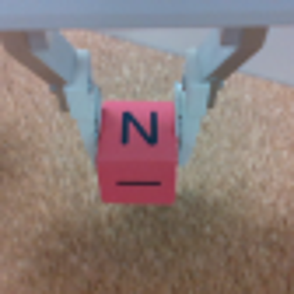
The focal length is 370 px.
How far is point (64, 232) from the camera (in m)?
0.204
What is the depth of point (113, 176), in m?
0.180
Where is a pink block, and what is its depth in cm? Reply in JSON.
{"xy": [138, 159], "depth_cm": 17.0}
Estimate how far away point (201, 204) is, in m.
0.217
